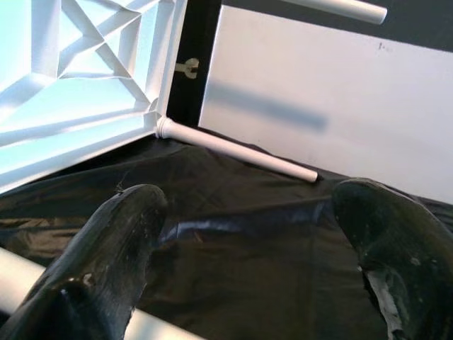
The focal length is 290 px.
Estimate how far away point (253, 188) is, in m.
0.485
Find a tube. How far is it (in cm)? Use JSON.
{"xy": [168, 129], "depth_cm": 58.9}
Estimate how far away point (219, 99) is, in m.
0.772
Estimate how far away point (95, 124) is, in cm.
42.7
